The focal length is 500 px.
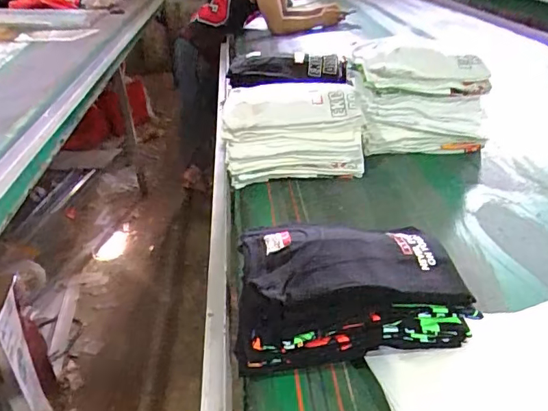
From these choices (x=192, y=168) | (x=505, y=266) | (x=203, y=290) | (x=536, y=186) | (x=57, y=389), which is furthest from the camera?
(x=192, y=168)

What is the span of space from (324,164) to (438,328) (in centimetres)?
52.5

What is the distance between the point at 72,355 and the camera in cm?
181.9

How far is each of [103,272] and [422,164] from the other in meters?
1.60

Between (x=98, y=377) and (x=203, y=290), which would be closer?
(x=98, y=377)

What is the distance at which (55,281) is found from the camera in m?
2.25

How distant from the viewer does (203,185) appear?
2731 mm

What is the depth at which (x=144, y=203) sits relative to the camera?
284.5 cm

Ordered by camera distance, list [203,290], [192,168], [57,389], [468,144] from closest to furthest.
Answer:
[468,144] → [57,389] → [203,290] → [192,168]

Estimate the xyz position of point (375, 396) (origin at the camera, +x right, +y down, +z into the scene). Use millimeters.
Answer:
(120, 225, 587)

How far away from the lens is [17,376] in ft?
4.41

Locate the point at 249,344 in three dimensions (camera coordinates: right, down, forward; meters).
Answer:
(-0.031, 0.175, 0.626)

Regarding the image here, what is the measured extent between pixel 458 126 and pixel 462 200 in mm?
207

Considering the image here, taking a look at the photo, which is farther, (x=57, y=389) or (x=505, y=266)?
(x=57, y=389)

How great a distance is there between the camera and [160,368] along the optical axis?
1.83 metres

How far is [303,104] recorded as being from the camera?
1.06 metres

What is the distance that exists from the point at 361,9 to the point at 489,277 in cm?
216.2

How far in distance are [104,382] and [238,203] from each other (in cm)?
103.1

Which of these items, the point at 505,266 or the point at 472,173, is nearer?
the point at 505,266

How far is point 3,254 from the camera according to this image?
2.15 meters

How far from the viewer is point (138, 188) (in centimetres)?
284.8

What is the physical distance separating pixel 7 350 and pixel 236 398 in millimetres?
949

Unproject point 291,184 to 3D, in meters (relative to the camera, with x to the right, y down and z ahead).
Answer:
(0.038, -0.045, 1.076)
